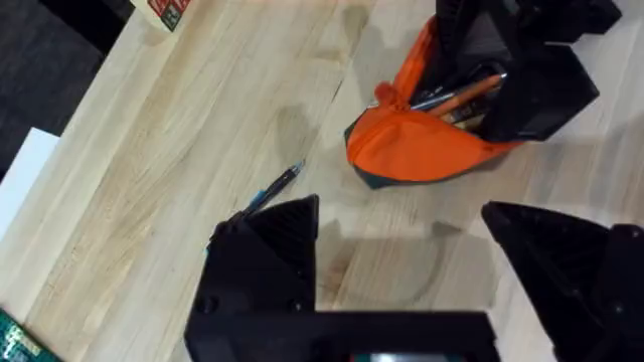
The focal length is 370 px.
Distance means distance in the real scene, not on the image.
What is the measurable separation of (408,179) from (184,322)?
0.280 meters

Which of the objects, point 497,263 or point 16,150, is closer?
point 497,263

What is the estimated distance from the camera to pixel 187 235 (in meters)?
0.416

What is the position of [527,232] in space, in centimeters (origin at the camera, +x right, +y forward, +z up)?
(10.0, 17.6, -2.3)

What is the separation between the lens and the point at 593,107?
1.266ft

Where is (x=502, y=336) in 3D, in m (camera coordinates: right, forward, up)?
(0.173, 0.345, -0.142)

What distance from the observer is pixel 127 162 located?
45.2 cm

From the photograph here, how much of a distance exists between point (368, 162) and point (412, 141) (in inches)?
1.87

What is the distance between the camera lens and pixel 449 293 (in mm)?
360

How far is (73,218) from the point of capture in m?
0.444

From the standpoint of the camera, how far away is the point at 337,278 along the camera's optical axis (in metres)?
0.379

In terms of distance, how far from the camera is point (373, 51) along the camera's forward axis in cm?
43.8

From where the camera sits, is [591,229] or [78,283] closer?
[591,229]

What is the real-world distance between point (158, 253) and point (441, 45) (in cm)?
36.5

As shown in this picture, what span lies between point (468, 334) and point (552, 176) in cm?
34.0

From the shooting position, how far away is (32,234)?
44.7 centimetres

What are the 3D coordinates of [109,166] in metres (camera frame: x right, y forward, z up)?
(-0.260, 0.454, 0.023)

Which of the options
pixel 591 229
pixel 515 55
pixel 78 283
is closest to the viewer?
pixel 591 229

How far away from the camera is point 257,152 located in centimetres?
42.9

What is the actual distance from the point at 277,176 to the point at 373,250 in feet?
0.445

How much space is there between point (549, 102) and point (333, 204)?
0.721 ft

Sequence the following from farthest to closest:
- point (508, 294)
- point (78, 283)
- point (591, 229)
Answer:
point (78, 283)
point (508, 294)
point (591, 229)
